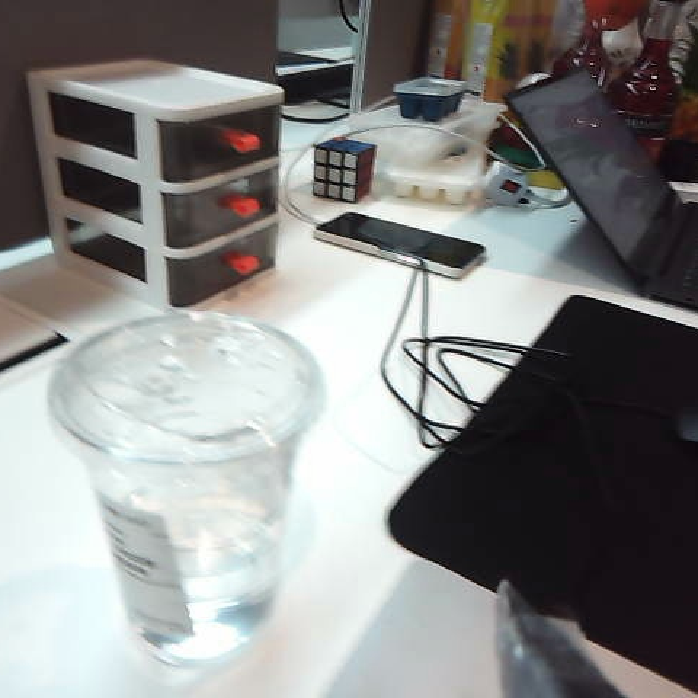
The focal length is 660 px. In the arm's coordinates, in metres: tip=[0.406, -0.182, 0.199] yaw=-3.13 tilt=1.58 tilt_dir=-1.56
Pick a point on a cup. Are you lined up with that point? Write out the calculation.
Cup: pixel (185, 482)
Spot straight below the gripper: below the picture
Gap right in the picture ≈ -0.028 m
Gap up in the picture ≈ 0.094 m
Picture right, in the arm's axes = (cos(yaw), sin(yaw)) = (cos(-3.13), sin(-3.13)) = (-1.000, -0.012)
Picture up, in the arm's axes = (-sin(yaw), cos(yaw)) = (0.012, -1.000)
Move = gap right · picture right + gap up · picture up = -0.028 · (-1.000, -0.012) + 0.094 · (0.012, -1.000) = (0.029, -0.094) m
Target = tip + move = (0.406, -0.182) + (0.029, -0.094) = (0.435, -0.276) m
Distance to move = √(0.029² + (-0.094)²) = 0.098 m
Lined up (within 0.02 m)? 0.098 ≥ 0.02, so no
